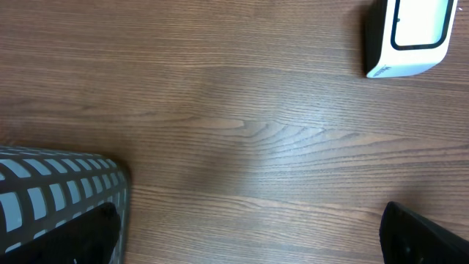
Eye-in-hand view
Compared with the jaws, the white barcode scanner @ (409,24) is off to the right.
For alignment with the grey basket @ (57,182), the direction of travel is left.
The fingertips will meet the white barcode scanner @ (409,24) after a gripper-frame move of 22.9 cm to the right, 6.4 cm up and 27.1 cm forward.
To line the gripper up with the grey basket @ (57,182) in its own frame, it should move 15.4 cm to the left and 5.7 cm down.
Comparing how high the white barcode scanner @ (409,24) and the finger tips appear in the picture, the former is higher.
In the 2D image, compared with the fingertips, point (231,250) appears lower.
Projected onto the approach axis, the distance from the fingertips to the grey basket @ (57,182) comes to 9.4 cm.
